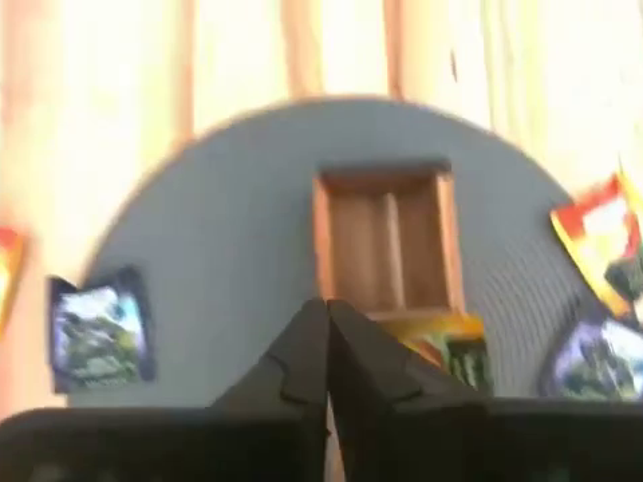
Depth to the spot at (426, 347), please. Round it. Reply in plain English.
Maybe 24 centimeters.

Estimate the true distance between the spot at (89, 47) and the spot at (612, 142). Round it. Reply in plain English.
I get 37 centimeters.

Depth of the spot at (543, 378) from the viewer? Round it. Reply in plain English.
29 centimeters, roughly.

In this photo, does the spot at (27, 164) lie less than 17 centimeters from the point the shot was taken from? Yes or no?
No

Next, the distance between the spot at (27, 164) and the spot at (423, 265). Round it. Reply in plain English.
Approximately 28 centimeters.

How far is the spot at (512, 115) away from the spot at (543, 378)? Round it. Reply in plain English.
Looks like 18 centimeters.

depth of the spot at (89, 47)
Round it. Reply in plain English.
30 centimeters.

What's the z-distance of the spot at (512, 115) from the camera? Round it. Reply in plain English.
About 31 centimeters.

